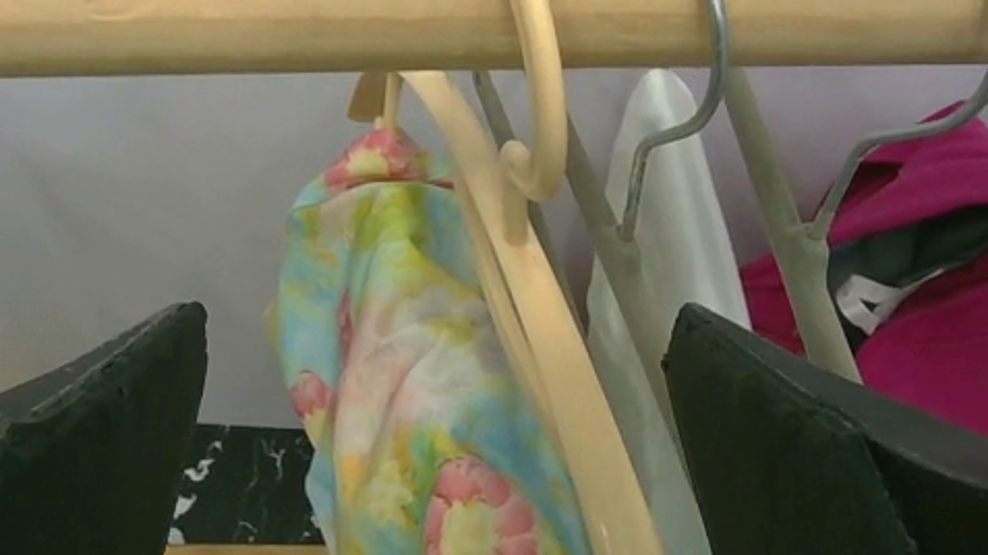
* **the cloth at pixel (440, 485) fingertip range:** 12 cm
